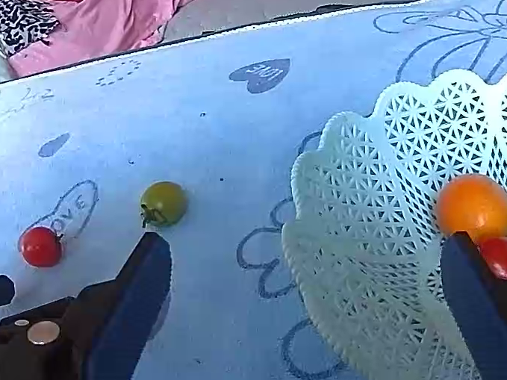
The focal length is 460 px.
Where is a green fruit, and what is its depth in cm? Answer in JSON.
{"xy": [163, 204], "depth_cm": 26.9}
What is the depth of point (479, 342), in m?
0.084
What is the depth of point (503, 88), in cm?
24.9
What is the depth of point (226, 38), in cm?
57.1
